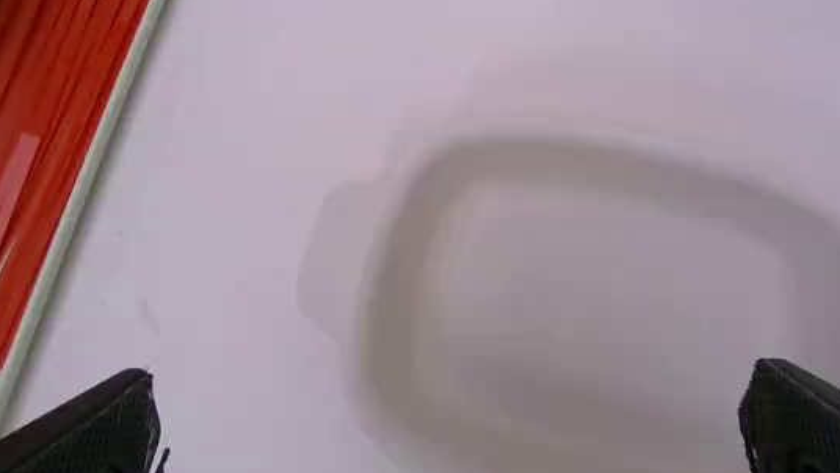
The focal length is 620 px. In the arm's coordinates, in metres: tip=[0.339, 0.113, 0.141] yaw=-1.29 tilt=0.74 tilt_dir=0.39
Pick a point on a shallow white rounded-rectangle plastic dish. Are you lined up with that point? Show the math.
Shallow white rounded-rectangle plastic dish: pixel (605, 151)
Spot straight below the gripper: (496, 370)
Offset right in the picture ≈ 0.053 m
Offset up in the picture ≈ 0.096 m
Picture right, in the arm's axes = (cos(yaw), sin(yaw)) = (cos(-1.29), sin(-1.29)) = (0.277, -0.961)
Picture up, in the arm's axes = (-sin(yaw), cos(yaw)) = (0.961, 0.277)
Move = offset right × picture right + offset up × picture up = 0.053 × (0.277, -0.961) + 0.096 × (0.961, 0.277) = (0.107, -0.024) m
Target = tip + move = (0.339, 0.113) + (0.107, -0.024) = (0.446, 0.089) m
Distance to move = √(0.107² + (-0.024)²) = 0.110 m
Lined up (within 0.02 m)? 0.110 ≥ 0.02, so no
